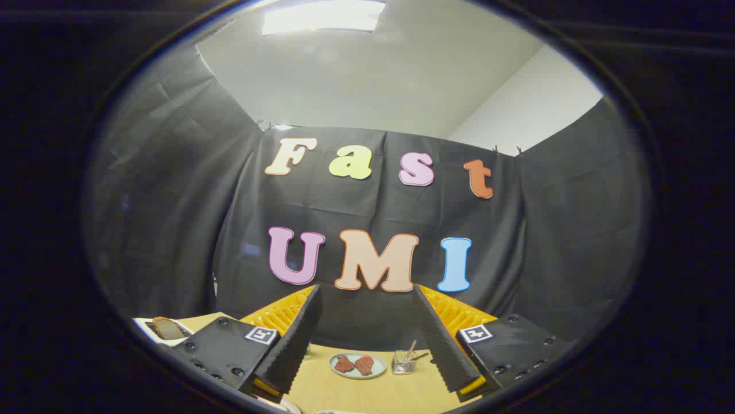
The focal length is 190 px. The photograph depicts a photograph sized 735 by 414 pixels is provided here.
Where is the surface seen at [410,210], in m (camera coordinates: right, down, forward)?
(0.173, -0.022, 0.837)

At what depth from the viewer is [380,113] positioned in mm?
1957

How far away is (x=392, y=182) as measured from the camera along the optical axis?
0.888m

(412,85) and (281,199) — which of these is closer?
(281,199)

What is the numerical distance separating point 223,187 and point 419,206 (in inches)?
40.32

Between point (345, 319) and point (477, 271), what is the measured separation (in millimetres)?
643

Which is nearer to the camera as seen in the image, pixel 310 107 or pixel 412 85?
pixel 412 85

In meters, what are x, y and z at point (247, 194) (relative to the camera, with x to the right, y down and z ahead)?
(-0.681, -0.123, 0.856)

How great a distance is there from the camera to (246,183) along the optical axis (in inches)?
34.38

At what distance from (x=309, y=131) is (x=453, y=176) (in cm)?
90.6

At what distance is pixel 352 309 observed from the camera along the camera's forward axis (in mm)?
705

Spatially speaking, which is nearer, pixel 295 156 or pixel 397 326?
pixel 397 326

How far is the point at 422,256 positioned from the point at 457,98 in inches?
80.80

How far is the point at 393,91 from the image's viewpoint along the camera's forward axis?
1647 mm

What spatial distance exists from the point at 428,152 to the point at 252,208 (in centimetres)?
100.4

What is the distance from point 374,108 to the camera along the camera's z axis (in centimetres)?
189.1

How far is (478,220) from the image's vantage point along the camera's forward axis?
822 millimetres

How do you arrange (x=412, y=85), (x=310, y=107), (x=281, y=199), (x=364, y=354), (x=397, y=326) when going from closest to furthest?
1. (x=364, y=354)
2. (x=397, y=326)
3. (x=281, y=199)
4. (x=412, y=85)
5. (x=310, y=107)

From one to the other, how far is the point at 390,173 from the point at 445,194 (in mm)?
294

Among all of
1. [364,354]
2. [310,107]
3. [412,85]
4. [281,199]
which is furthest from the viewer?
[310,107]

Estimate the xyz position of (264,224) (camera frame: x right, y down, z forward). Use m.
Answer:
(-0.528, 0.057, 0.812)

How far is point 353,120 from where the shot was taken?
6.769 ft

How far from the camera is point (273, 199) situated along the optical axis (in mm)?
857
